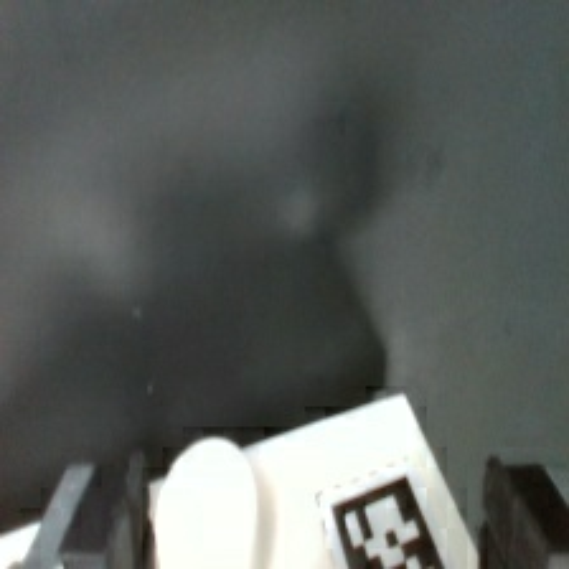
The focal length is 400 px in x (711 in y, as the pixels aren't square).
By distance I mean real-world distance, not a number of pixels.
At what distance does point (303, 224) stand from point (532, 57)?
6.5 centimetres

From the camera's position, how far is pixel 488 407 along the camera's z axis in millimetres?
136

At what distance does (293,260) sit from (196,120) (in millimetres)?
30

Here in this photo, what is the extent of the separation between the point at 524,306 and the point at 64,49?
13.1 centimetres

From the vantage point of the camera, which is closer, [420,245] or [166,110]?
[166,110]

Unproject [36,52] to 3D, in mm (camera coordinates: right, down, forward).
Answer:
(-46, -24, 74)

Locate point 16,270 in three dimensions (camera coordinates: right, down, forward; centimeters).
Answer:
(-5.6, -0.1, 8.3)

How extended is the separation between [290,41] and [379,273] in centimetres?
4.3

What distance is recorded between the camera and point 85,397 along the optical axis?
3.73 inches

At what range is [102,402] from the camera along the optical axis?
9.6 centimetres

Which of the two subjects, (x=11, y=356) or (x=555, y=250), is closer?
(x=11, y=356)

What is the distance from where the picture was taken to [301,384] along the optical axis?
11.1 cm

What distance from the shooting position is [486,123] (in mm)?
106

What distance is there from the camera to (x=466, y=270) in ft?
0.384

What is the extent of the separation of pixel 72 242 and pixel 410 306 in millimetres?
86

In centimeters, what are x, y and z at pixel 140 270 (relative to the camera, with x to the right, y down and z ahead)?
(-3.3, -0.1, 9.0)

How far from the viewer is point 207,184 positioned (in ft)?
0.292

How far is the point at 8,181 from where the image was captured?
7.8cm

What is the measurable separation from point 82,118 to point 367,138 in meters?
0.062

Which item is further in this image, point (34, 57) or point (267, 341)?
point (267, 341)

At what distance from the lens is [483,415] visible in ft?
0.446
